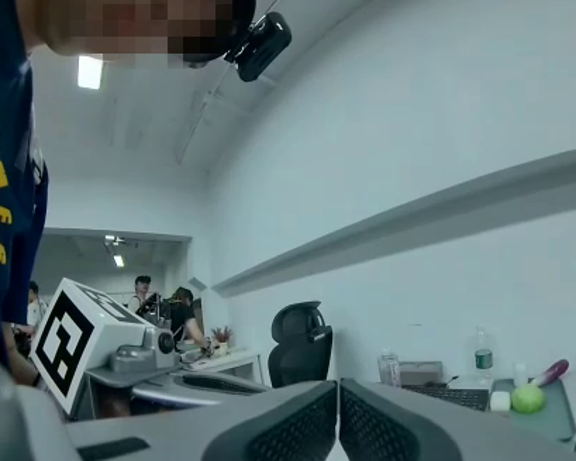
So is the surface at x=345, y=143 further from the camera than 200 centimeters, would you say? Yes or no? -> no
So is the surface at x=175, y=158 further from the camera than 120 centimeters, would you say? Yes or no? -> yes
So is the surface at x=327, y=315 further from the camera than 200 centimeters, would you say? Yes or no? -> no
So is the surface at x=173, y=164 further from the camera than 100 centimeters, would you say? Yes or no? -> yes
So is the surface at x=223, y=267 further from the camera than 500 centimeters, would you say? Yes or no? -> no
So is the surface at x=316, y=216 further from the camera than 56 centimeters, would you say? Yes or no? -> yes
